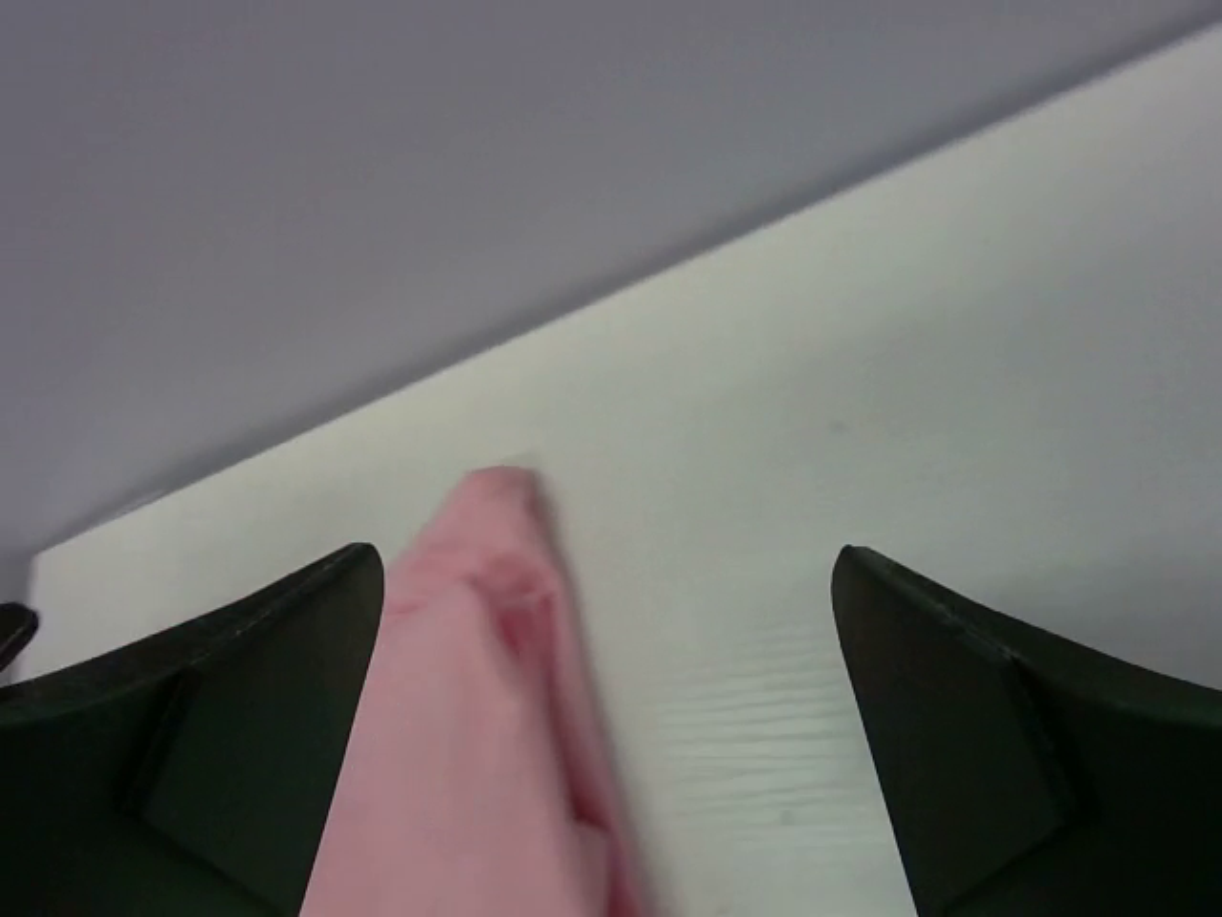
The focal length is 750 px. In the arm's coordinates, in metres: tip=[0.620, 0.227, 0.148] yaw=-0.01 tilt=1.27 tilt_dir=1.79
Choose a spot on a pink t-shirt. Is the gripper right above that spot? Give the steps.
Pink t-shirt: at (478, 746)
Going straight down, the gripper lands at: (829, 617)
Offset right in the picture: about -0.158 m
Offset up in the picture: about -0.046 m
Picture right, in the arm's axes = (cos(yaw), sin(yaw)) = (cos(-0.01), sin(-0.01)) = (1.000, -0.010)
Picture up, in the arm's axes = (-sin(yaw), cos(yaw)) = (0.010, 1.000)
Move = offset right * picture right + offset up * picture up = -0.158 * (1.000, -0.010) + (-0.046) * (0.010, 1.000) = (-0.158, -0.044) m
Target = tip + move = (0.620, 0.227) + (-0.158, -0.044) = (0.462, 0.183) m
Length of the move = sqrt((-0.158)^2 + (-0.044)^2) = 0.164 m
Lined up (within 0.02 m)? 0.164 >= 0.02, so no
